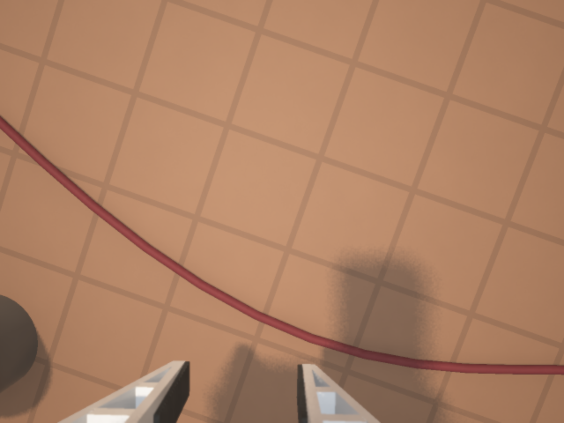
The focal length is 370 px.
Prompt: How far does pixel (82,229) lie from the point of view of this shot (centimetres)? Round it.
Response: That's 15 cm.

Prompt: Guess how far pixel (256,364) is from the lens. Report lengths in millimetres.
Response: About 154 mm.

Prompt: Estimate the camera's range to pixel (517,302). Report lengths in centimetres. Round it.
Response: Estimated at 15 cm.

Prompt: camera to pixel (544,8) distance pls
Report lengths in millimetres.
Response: 143 mm.

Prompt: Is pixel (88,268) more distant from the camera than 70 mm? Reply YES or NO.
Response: YES.

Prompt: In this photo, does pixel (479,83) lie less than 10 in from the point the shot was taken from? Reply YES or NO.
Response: YES.

